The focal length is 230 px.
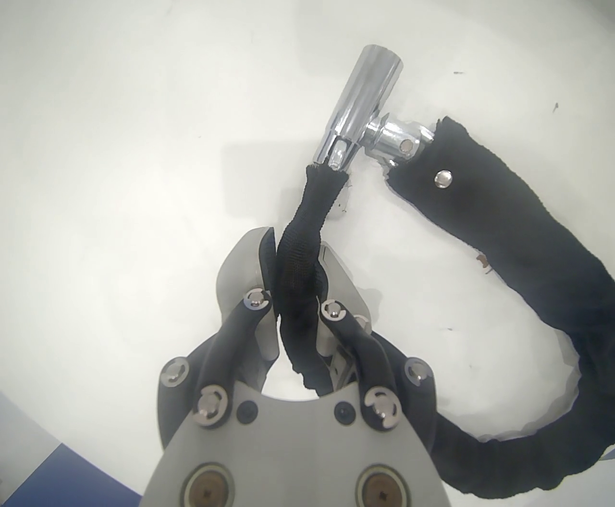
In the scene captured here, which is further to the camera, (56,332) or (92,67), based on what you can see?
(56,332)

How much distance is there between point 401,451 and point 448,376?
0.108m

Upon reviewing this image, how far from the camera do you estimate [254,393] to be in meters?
0.064

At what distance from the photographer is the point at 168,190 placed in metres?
0.130

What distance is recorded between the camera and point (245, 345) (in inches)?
3.00

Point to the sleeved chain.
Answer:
[300,239]

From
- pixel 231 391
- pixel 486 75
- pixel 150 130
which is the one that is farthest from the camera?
pixel 150 130

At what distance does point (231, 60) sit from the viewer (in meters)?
0.103

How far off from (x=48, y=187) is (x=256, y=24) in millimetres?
168

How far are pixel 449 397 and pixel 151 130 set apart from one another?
0.236m

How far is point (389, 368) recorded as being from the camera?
0.070 m

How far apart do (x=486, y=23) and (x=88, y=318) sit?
305 millimetres

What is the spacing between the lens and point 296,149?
111mm

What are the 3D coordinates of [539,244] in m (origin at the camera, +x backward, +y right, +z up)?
(-0.091, 0.102, 0.004)

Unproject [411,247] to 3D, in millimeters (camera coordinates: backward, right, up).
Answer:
(-115, 57, 3)

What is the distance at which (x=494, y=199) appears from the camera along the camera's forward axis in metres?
0.091

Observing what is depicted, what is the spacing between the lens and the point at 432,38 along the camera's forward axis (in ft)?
0.286

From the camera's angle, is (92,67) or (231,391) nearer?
(231,391)
